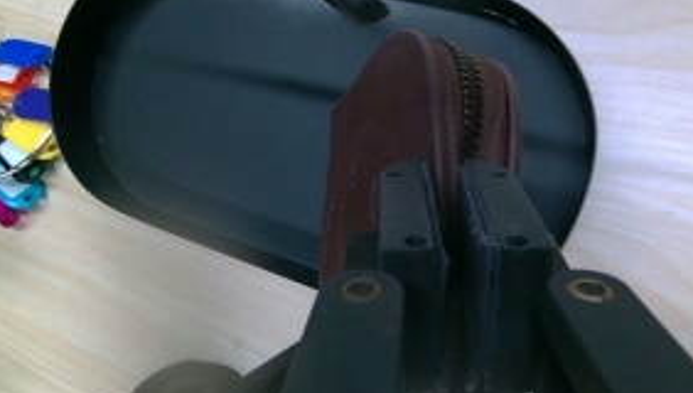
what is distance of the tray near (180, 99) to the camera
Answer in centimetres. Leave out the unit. 32
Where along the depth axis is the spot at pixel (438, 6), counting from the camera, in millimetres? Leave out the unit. 257
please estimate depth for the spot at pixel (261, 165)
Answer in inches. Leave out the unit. 12
